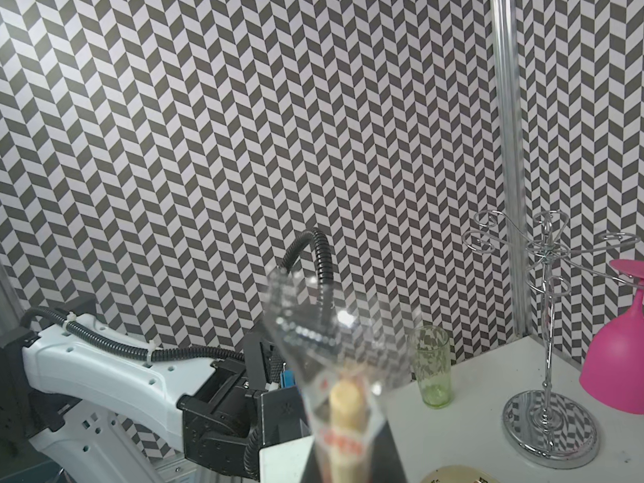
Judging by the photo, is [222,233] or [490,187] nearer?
[222,233]

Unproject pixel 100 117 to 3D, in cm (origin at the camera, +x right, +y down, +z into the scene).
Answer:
(-35.4, -18.6, 56.1)

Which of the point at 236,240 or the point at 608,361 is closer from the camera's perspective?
the point at 608,361

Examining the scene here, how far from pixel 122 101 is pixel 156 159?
97 mm

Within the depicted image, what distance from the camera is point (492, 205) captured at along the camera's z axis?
76.4 centimetres

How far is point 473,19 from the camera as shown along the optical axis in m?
0.655

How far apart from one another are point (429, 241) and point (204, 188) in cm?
46.9

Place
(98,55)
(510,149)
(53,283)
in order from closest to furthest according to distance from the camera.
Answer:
(98,55)
(53,283)
(510,149)

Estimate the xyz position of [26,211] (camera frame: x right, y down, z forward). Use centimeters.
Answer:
(-47.4, -4.6, 56.9)

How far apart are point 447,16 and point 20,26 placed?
696 millimetres

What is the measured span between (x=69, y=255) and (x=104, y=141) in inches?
7.49

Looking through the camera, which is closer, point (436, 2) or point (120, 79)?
point (120, 79)

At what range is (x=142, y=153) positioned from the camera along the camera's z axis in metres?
0.588

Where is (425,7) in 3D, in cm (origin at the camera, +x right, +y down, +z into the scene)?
(19.4, -40.5, 62.8)

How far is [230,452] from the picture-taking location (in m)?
0.279

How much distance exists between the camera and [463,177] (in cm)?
73.1

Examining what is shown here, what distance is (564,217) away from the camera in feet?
2.095

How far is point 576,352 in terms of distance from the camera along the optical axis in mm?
687

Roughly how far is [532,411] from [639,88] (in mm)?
524

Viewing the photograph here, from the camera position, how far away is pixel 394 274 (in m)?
0.745

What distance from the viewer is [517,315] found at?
84.0cm

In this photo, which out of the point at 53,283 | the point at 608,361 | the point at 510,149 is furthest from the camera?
the point at 510,149

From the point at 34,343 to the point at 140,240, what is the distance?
0.292 m
